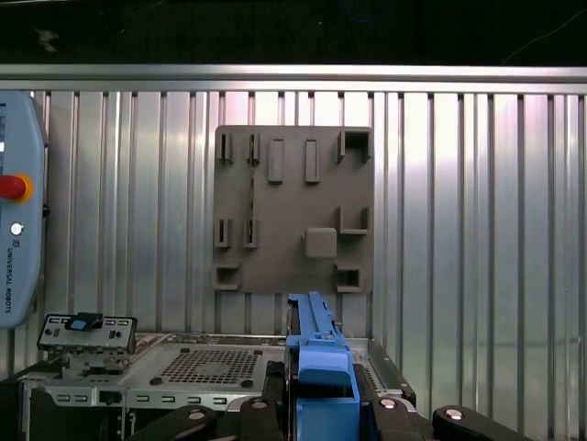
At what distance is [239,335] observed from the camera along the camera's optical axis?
1.511ft

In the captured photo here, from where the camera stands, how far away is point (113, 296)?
47.9 cm

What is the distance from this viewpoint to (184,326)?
0.476 metres

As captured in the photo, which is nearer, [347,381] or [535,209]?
[347,381]

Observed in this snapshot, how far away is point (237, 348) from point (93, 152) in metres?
0.322

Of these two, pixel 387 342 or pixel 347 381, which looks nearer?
pixel 347 381

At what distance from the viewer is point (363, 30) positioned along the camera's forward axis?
129.1 cm

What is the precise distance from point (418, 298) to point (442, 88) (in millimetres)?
279

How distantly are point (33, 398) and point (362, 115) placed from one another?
46.7 cm

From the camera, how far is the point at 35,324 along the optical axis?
0.479 meters

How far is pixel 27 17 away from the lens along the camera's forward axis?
1305mm

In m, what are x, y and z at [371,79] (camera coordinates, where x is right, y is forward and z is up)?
(0.104, 0.482, 0.194)

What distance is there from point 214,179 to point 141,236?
12.2 centimetres

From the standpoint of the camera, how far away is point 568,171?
477mm

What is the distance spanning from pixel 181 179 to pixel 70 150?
15.7 cm

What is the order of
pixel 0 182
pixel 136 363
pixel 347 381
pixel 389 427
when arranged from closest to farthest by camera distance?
pixel 389 427, pixel 347 381, pixel 136 363, pixel 0 182

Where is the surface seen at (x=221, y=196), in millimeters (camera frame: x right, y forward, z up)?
(-94, 470, 37)

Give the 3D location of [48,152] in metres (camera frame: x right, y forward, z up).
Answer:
(-0.330, 0.482, 0.097)

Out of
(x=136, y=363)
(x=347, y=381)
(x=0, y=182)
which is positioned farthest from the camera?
(x=0, y=182)

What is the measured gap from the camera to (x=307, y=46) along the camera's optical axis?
4.243ft

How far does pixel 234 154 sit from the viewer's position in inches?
18.47

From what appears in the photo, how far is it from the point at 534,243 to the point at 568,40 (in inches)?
49.25
